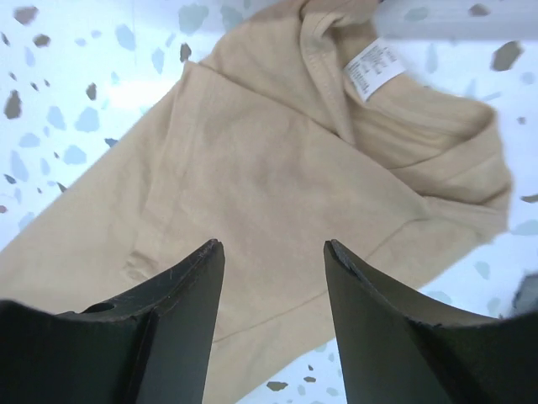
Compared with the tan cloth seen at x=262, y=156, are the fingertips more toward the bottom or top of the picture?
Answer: bottom
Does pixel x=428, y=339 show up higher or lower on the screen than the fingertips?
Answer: lower
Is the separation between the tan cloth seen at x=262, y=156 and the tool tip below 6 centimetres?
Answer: no
